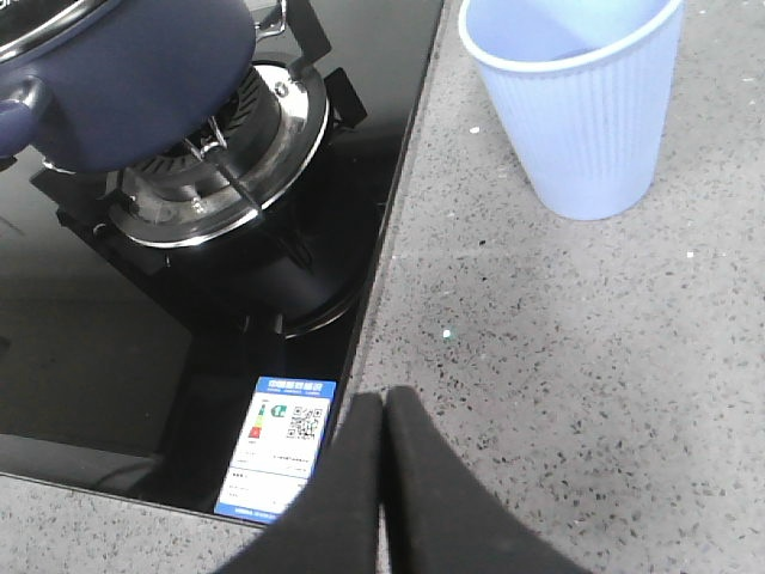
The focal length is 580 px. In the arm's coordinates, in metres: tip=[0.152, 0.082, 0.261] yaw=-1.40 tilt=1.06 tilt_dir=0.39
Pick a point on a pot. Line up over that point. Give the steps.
Pot: at (110, 80)
Where the gripper would land: (527, 565)
Error right in the picture ≈ -0.146 m
Error up in the picture ≈ 0.214 m
Picture right, in the arm's axes = (cos(yaw), sin(yaw)) = (cos(-1.40), sin(-1.40)) = (0.170, -0.985)
Picture up, in the arm's axes = (-sin(yaw), cos(yaw)) = (0.985, 0.170)
Move = error right × picture right + error up × picture up = -0.146 × (0.170, -0.985) + 0.214 × (0.985, 0.170) = (0.186, 0.180) m
Goal = tip + move = (0.152, 0.082) + (0.186, 0.180) = (0.338, 0.262) m
Distance to move = √(0.186² + 0.180²) = 0.259 m
Already lined up (within 0.02 m)? 0.259 ≥ 0.02, so no
